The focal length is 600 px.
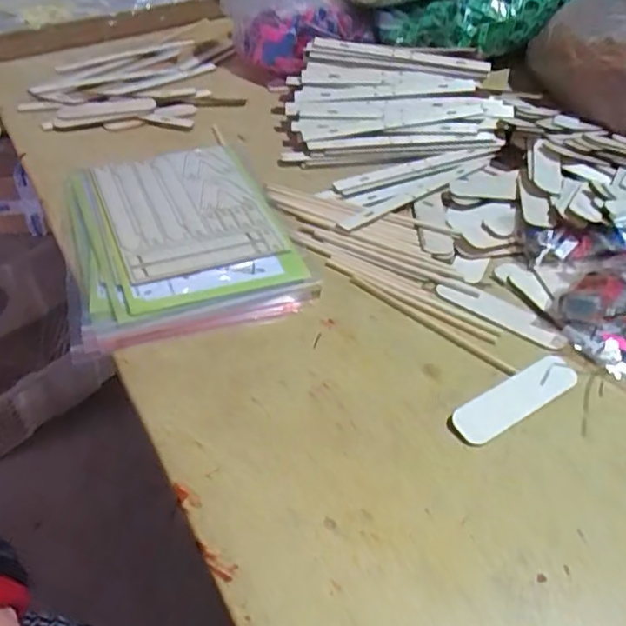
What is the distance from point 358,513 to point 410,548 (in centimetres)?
3.4

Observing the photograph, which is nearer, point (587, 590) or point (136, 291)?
point (587, 590)

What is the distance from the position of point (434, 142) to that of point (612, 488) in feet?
1.296

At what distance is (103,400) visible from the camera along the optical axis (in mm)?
1161

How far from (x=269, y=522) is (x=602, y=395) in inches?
9.52

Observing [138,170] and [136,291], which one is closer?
[136,291]

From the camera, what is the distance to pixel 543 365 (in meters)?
0.421

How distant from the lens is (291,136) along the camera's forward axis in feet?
2.093

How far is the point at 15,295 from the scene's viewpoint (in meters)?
1.328

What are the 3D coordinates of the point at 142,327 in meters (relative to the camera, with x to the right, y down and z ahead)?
(-0.122, 0.010, 0.428)

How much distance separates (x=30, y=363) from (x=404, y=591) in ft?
3.961

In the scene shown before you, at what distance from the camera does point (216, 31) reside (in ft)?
2.975

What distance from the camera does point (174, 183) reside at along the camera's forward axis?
54.8 centimetres

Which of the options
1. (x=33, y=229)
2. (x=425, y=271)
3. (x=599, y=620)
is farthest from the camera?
(x=33, y=229)

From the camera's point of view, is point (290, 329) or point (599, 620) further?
point (290, 329)

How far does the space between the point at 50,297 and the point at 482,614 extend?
4.065 ft

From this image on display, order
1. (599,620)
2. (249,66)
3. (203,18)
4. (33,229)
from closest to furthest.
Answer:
1. (599,620)
2. (249,66)
3. (203,18)
4. (33,229)

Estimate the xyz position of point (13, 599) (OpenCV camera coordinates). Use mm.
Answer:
(-154, 148, 310)

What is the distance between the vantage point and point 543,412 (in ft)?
1.303

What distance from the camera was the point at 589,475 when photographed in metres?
0.364

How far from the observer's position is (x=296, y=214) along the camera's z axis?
1.781ft

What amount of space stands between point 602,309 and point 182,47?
0.677 m

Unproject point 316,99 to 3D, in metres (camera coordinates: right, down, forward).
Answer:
(0.003, -0.233, 0.657)
